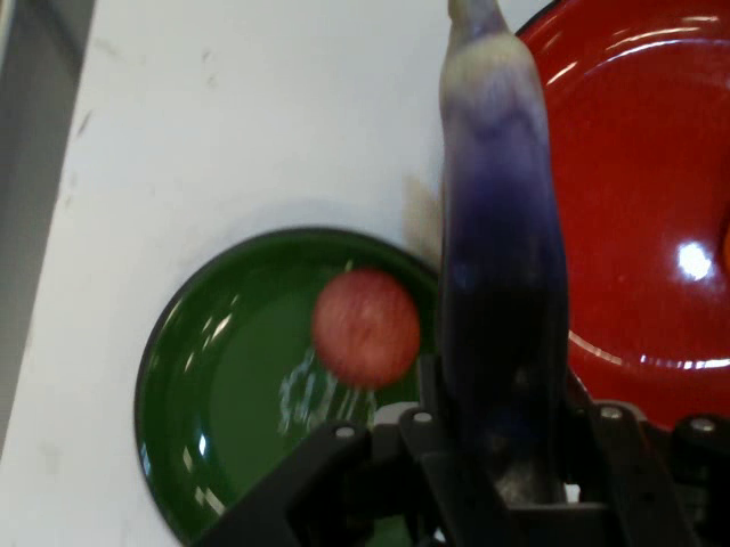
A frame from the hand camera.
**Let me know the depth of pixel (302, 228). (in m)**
0.398 m

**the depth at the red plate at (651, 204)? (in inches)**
14.7 in

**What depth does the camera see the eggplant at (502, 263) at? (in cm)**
14.9 cm

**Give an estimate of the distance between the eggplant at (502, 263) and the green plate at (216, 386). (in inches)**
12.4 in

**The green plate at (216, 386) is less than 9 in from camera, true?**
nope

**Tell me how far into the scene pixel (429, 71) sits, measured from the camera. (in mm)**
413 mm

